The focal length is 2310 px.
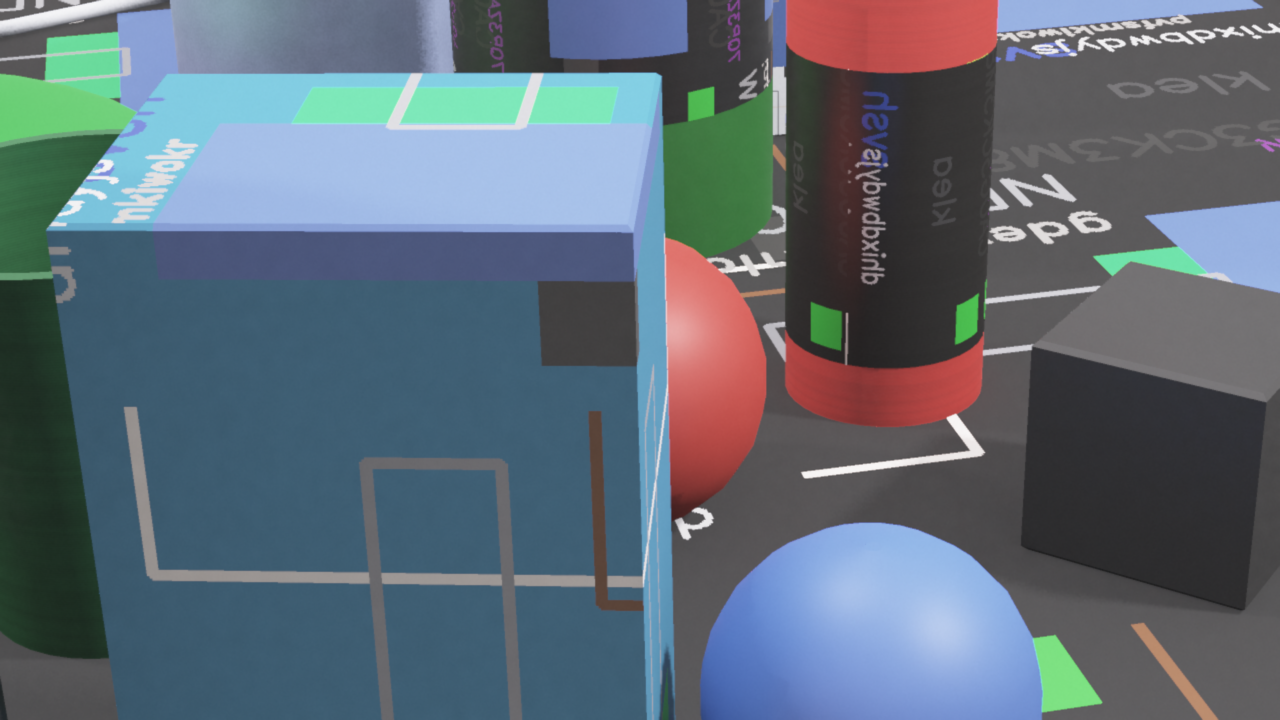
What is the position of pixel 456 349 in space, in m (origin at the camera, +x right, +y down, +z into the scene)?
(-0.026, -0.001, 0.323)

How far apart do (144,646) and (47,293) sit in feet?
0.279

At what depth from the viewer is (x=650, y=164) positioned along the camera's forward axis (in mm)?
348

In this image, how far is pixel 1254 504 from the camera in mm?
446

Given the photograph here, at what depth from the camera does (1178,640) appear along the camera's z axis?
449 millimetres

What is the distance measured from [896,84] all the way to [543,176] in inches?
7.16

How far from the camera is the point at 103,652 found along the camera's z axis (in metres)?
0.452

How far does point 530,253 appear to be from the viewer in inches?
12.45

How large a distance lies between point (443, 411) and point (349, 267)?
0.025 m

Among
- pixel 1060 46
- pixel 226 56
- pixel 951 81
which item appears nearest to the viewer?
pixel 951 81

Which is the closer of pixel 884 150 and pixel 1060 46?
pixel 884 150

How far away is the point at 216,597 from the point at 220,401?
1.30 inches

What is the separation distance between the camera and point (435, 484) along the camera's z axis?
0.333 m

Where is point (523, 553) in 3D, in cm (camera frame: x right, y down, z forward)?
(-1.7, 2.8, 33.7)

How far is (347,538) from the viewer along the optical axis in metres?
0.338

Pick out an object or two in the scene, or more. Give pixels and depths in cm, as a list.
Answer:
- cube [1160,435]: 45.2 cm

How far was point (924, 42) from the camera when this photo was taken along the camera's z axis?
49.3cm

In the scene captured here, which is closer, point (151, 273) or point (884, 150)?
point (151, 273)
